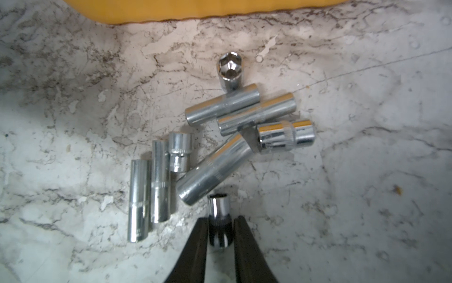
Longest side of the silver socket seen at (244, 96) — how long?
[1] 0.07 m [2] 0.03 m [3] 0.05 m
[3] 0.05 m
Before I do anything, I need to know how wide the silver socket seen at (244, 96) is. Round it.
0.01 m
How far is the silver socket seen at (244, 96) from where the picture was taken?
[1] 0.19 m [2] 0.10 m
[2] 0.10 m
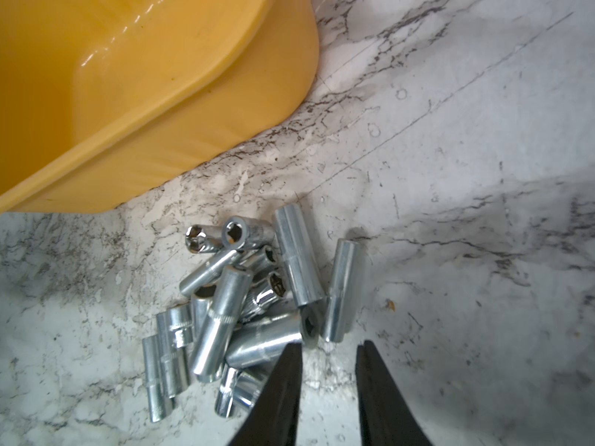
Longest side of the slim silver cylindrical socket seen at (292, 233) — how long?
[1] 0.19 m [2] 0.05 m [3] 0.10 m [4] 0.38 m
[2] 0.05 m
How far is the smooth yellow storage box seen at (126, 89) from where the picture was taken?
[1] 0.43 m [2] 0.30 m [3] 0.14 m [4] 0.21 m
[4] 0.21 m
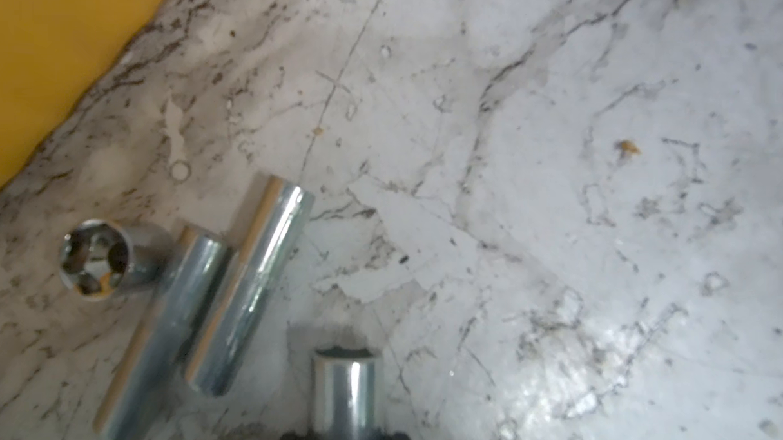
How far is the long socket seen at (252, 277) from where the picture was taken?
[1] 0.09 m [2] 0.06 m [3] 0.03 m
[1] 0.09 m
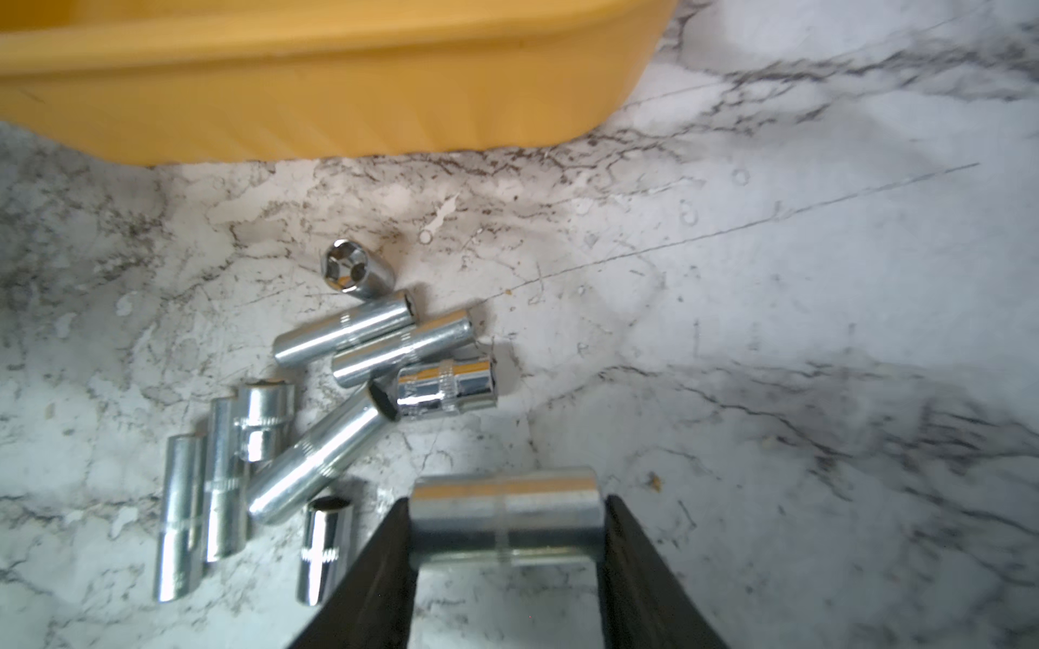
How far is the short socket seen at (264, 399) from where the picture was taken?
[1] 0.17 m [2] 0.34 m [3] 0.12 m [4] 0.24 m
[3] 0.12 m
